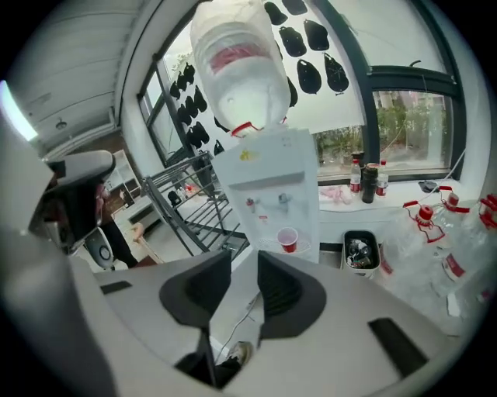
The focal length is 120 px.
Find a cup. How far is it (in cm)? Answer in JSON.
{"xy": [287, 236], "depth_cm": 41.6}
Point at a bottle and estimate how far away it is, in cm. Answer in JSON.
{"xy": [354, 170], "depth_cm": 54.6}
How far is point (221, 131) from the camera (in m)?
1.020
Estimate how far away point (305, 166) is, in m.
0.257
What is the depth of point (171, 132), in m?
1.300
